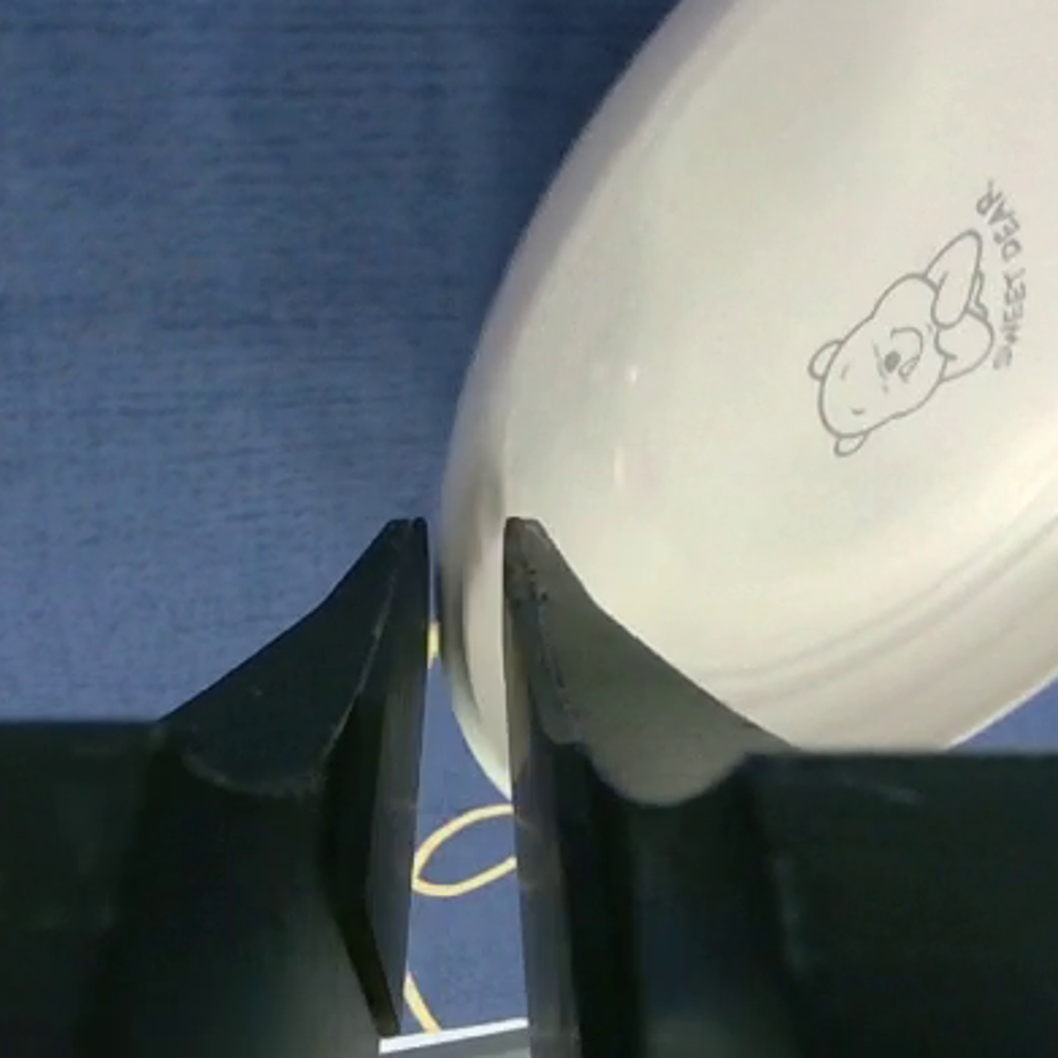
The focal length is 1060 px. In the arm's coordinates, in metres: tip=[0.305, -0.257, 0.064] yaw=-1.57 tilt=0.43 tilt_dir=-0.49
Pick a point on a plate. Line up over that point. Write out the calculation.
Plate: pixel (894, 342)
Where the gripper would land: (460, 544)
Gap right in the picture ≈ 0.086 m
Gap up in the picture ≈ 0.008 m
Picture right, in the arm's axes = (cos(yaw), sin(yaw)) = (cos(-1.57), sin(-1.57)) = (0.001, -1.000)
Picture up, in the arm's axes = (-sin(yaw), cos(yaw)) = (1.000, 0.001)
Move = gap right × picture right + gap up × picture up = 0.086 × (0.001, -1.000) + 0.008 × (1.000, 0.001) = (0.008, -0.086) m
Goal = tip + move = (0.305, -0.257) + (0.008, -0.086) = (0.313, -0.343) m
Distance to move = √(0.008² + (-0.086)²) = 0.086 m
Already lined up (within 0.02 m)? 0.086 ≥ 0.02, so no
